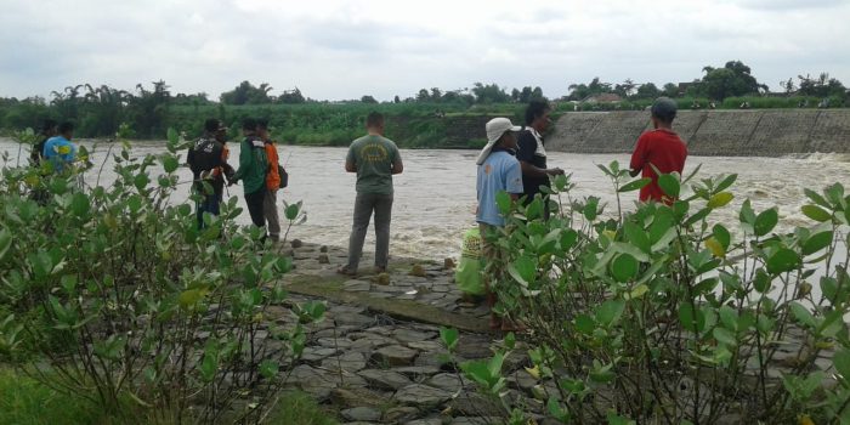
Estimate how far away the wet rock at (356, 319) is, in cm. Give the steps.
Edges: (333, 318), (374, 321)
True span ≈ 29.3 cm
Span in the image = sqrt((374 - 333)^2 + (321 - 318)^2) = 41 px
Focal length ≈ 810 px
Depth = focal length * true span / span in the image = 810 * 29.3 / 41 = 578.9 cm
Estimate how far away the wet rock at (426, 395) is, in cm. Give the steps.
Edges: (396, 392), (450, 398)
True span ≈ 27.8 cm
Span in the image = sqrt((450 - 396)^2 + (398 - 392)^2) = 54 px
Depth = focal length * true span / span in the image = 810 * 27.8 / 54 = 417.0 cm
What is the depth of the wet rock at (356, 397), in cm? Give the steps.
Edges: (329, 395), (383, 401)
True span ≈ 26.9 cm
Span in the image = sqrt((383 - 329)^2 + (401 - 395)^2) = 54 px
Depth = focal length * true span / span in the image = 810 * 26.9 / 54 = 403.5 cm
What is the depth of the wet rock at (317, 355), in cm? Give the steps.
Edges: (301, 355), (336, 353)
True span ≈ 21.0 cm
Span in the image = sqrt((336 - 301)^2 + (355 - 353)^2) = 35 px
Depth = focal length * true span / span in the image = 810 * 21.0 / 35 = 486.0 cm
